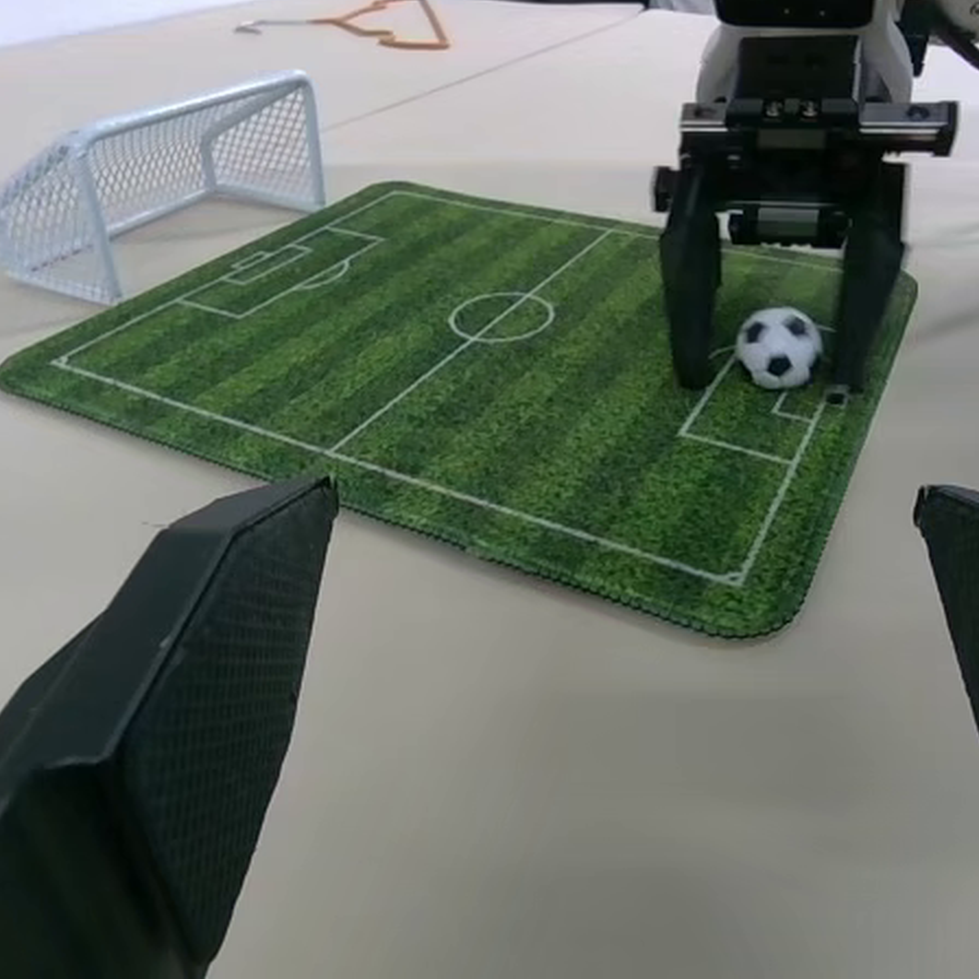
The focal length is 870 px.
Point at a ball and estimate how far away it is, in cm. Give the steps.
Position in the image: (779, 339)
Edges: (737, 349), (822, 349)
Span in the image = 822 - 737 = 85 px
Physical span ≈ 2.4 cm
Depth = focal length * physical span / span in the image = 870 * 2.4 / 85 = 24.6 cm
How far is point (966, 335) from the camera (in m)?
0.267
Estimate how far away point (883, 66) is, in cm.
24.1
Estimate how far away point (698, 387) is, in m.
0.237
